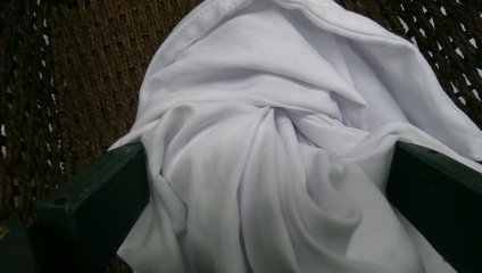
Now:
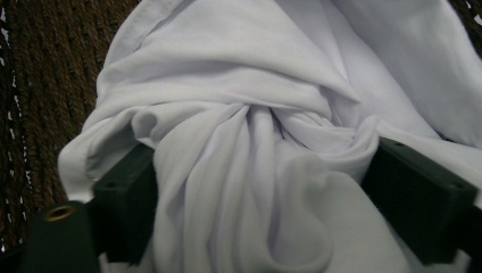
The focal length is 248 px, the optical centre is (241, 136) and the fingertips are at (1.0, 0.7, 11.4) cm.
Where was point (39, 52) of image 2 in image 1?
[76, 57]
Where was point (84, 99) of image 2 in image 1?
[116, 100]
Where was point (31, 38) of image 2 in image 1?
[69, 43]
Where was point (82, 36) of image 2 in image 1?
[116, 45]
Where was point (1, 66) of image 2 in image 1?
[43, 67]
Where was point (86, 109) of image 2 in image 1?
[118, 109]
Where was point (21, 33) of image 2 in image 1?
[59, 39]
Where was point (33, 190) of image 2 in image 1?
[65, 179]
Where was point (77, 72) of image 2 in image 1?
[111, 75]
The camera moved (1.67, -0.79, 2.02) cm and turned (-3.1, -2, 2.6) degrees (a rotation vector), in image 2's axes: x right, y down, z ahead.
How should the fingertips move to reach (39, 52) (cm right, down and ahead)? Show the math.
Same point in image 1: (76, 57)
Lens distortion: small
Without the rotation = (76, 57) rotated by (3.1, 2, -2.6) degrees = (82, 51)
Parallax in x = 82 - 39 = 43 px
Pixels from centre = 82 - 241 = -159 px
Depth = (focal length * move right - pixels from centre * move ahead) / parallax = (248 * 1.67 - (-159) * 2.02) / 43 = (414.16 - (-321.18)) / 43 = 735.34 / 43 = 17.1 cm
Right of the camera ~ -14.1 cm
Down from the camera ~ -5.9 cm
From the fingertips = (right, down, depth) - fingertips = (-14.1, -5.9, 17.1) - (1.0, 0.7, 11.4) = (-15.1, -6.6, 5.7) cm
Between the fingers? no
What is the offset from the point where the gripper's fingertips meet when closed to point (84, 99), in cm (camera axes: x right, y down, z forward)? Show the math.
Same point in image 1: (116, 100)
Lens distortion: small
Without the rotation = (116, 100) rotated by (3.1, 2, -2.6) degrees = (124, 92)
Parallax in x = 124 - 84 = 40 px
Pixels from centre = 124 - 241 = -117 px
Depth = (focal length * move right - pixels from centre * move ahead) / parallax = (248 * 1.67 - (-117) * 2.02) / 40 = (414.16 - (-236.34)) / 40 = 650.5 / 40 = 16.3 cm
Right of the camera ~ -10.5 cm
Down from the camera ~ -2.5 cm
From the fingertips = (right, down, depth) - fingertips = (-10.5, -2.5, 16.3) - (1.0, 0.7, 11.4) = (-11.5, -3.2, 4.9) cm
Between the fingers? no
